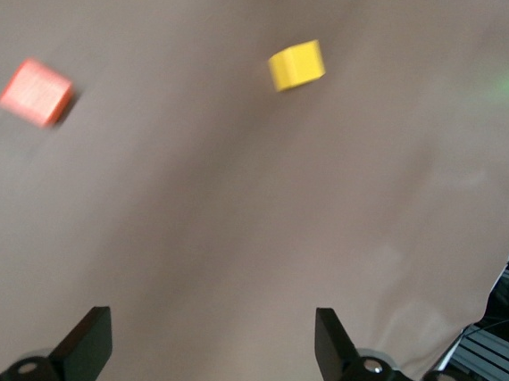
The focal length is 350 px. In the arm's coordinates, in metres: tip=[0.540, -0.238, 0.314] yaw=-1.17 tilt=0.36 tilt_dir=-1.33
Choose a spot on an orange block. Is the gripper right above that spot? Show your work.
Orange block: pixel (36, 95)
Going straight down, the gripper lands at: (145, 200)
Error right in the picture ≈ -0.110 m
Error up in the picture ≈ 0.132 m
Picture right, in the arm's axes = (cos(yaw), sin(yaw)) = (cos(-1.17), sin(-1.17)) = (0.390, -0.921)
Picture up, in the arm's axes = (-sin(yaw), cos(yaw)) = (0.921, 0.390)
Move = error right · picture right + error up · picture up = -0.110 · (0.390, -0.921) + 0.132 · (0.921, 0.390) = (0.079, 0.153) m
Goal = tip + move = (0.540, -0.238) + (0.079, 0.153) = (0.619, -0.085) m
Distance to move = √(0.079² + 0.153²) = 0.172 m
Lined up (within 0.02 m)? 0.172 ≥ 0.02, so no
